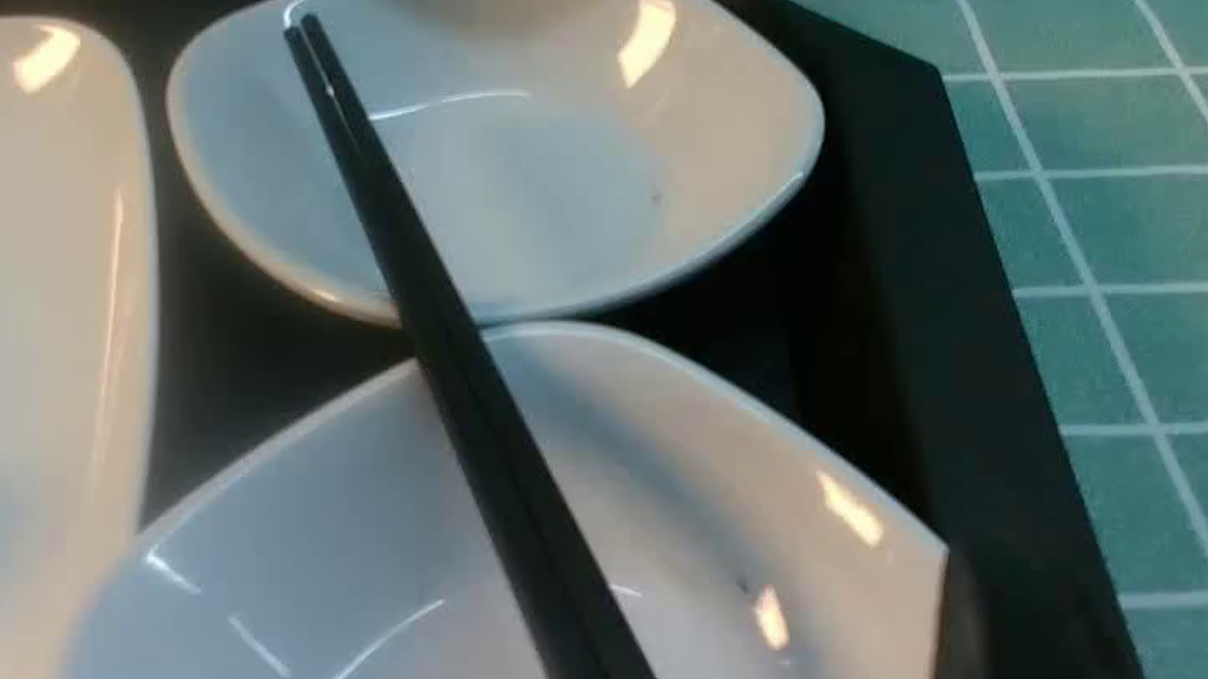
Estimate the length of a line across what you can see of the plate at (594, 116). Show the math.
Real size ≈ 12.3 cm
Edges: (217, 224), (766, 45)
Apparent size = √((766 - 217)² + (224 - 45)²) = 577 px
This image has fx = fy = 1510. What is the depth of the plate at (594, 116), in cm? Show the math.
Depth = focal length · real size / apparent size = 1510 · 12.3 / 577 = 32.2 cm
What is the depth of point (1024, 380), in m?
0.257
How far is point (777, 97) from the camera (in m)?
0.320
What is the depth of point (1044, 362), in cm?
30.8
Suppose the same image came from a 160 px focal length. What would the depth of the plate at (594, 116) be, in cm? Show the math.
Depth = focal length · real size / apparent size = 160 · 12.3 / 577 = 3.4 cm
